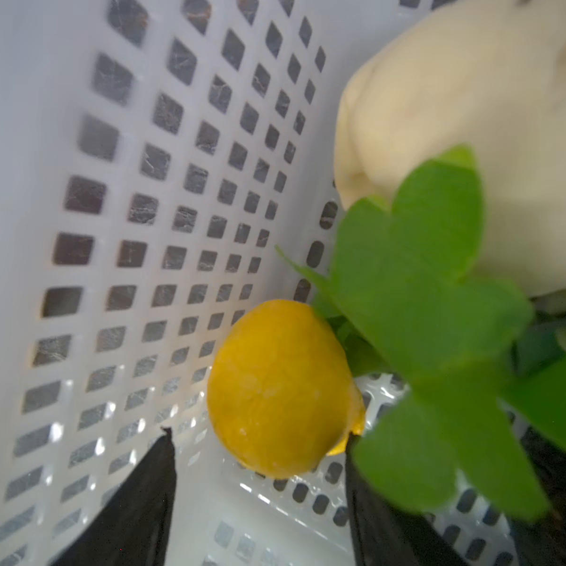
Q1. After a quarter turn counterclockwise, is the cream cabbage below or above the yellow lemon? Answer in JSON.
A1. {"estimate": "above"}

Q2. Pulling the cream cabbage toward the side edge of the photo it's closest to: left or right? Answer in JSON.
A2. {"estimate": "right"}

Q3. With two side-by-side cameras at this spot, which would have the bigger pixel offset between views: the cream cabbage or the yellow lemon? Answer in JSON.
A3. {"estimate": "the cream cabbage"}

